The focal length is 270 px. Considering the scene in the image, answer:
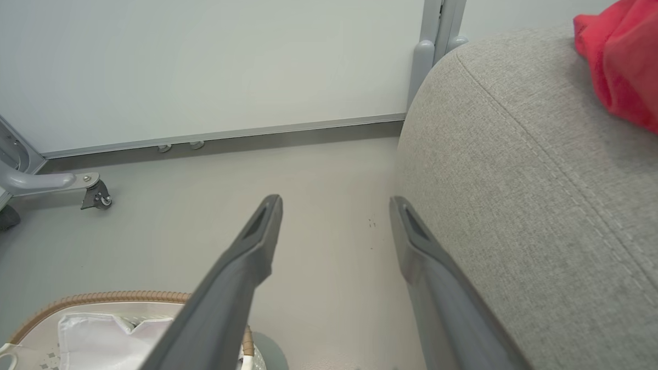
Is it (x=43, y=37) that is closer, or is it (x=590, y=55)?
(x=590, y=55)

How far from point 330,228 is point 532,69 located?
1.295ft

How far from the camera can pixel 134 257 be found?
51.8cm

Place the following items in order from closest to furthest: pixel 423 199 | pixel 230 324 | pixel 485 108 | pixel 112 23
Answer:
pixel 230 324 < pixel 485 108 < pixel 423 199 < pixel 112 23

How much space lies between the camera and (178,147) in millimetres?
741

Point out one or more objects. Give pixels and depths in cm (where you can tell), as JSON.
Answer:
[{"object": "red garment", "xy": [628, 55]}, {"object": "caster", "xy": [92, 190], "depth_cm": 58.0}, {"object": "seat", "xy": [524, 176], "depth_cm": 16.9}, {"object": "grey post", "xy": [436, 33], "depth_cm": 51.3}, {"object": "basket", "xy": [100, 298], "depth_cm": 31.1}]

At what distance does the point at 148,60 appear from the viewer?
51.0cm

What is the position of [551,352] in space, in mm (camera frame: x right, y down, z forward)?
(113, 85, 134)

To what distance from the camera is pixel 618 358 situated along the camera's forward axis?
0.109 m

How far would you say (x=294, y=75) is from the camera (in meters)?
0.555

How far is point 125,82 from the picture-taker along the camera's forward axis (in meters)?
0.539

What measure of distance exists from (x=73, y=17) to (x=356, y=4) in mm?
505

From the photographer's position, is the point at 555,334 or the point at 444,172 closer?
the point at 555,334

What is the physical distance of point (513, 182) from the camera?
0.174 meters

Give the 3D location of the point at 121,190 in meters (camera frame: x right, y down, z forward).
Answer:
(-0.514, 0.014, 0.648)

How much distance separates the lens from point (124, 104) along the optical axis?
0.575 m

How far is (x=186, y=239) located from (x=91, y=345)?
0.229 meters

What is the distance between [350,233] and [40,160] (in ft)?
2.685
